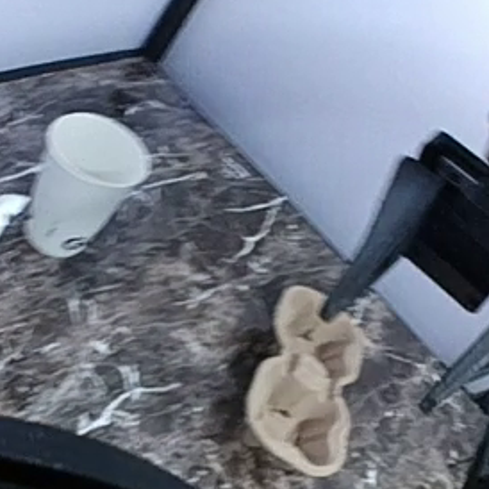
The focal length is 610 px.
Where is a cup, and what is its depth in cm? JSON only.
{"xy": [97, 159], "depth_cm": 48.3}
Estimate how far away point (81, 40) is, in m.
0.763
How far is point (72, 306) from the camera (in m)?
0.520
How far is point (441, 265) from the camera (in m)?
0.302
